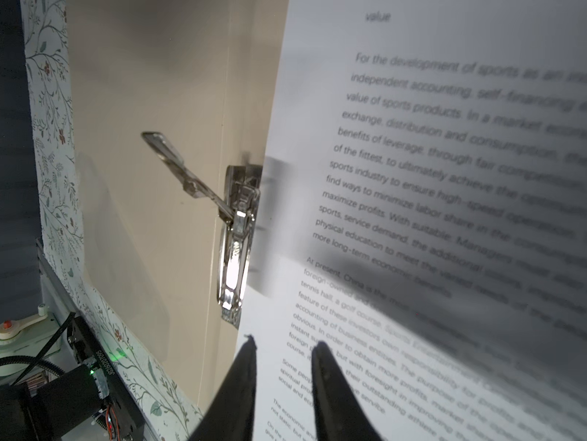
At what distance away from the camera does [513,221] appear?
0.081 m

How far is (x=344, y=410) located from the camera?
6.3 centimetres

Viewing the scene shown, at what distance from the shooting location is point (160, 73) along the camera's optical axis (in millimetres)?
164

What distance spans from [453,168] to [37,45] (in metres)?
0.464

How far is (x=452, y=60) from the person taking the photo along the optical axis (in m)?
0.081

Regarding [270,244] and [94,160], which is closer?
[270,244]

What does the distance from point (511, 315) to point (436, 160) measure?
54mm

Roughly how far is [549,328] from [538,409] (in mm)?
28

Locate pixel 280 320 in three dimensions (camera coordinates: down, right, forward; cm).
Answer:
(5.3, -0.8, 14.3)

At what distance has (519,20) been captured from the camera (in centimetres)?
7.2

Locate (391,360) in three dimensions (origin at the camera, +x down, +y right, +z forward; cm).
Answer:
(5.7, 4.3, 11.1)

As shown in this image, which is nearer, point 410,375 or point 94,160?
point 410,375

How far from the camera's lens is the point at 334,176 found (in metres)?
0.109

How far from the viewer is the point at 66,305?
1.355ft

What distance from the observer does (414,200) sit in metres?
0.095

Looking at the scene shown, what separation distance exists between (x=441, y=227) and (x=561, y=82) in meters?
0.048

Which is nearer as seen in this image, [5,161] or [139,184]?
[139,184]
